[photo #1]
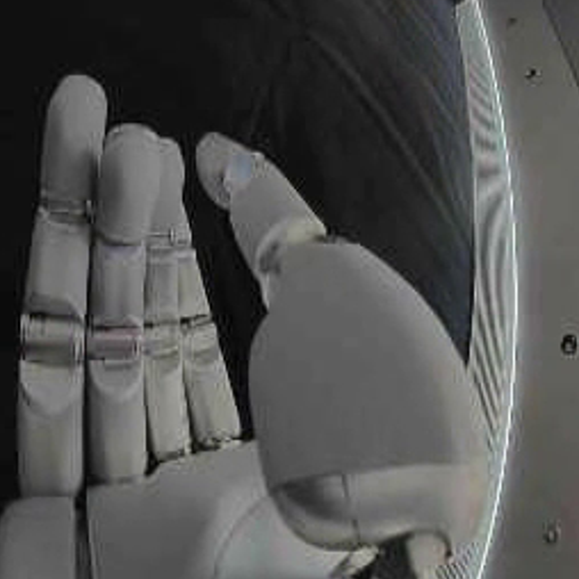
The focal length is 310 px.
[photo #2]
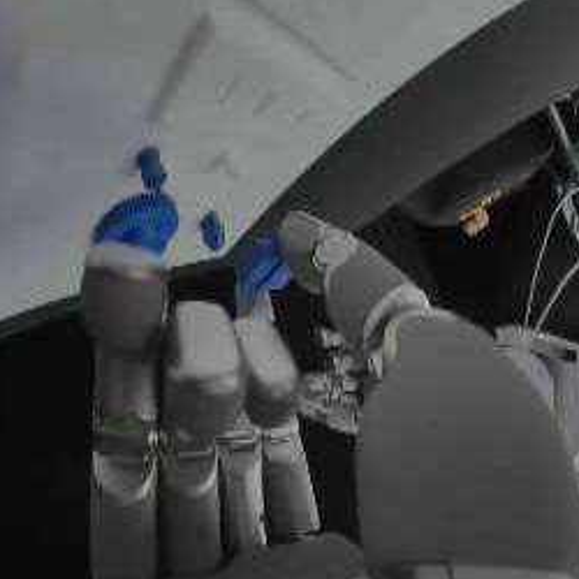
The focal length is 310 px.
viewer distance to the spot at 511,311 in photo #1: 4.6 feet.
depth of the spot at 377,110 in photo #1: 3.7 feet.
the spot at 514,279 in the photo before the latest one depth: 4.7 feet.
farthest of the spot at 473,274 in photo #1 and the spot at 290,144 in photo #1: The spot at 473,274 in photo #1.
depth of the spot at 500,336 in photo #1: 4.6 feet.
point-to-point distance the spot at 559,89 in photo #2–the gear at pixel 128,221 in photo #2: 2.0 feet.
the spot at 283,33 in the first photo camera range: 2.7 feet.
